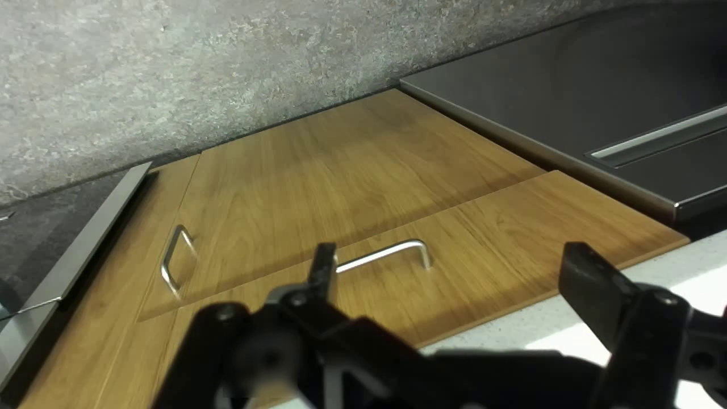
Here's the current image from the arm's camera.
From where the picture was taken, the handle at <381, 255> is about thirty-four centimetres away.
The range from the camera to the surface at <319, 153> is sixty-nine centimetres.
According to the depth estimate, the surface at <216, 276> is forty-three centimetres from the camera.
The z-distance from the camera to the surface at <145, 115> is ninety-six centimetres.
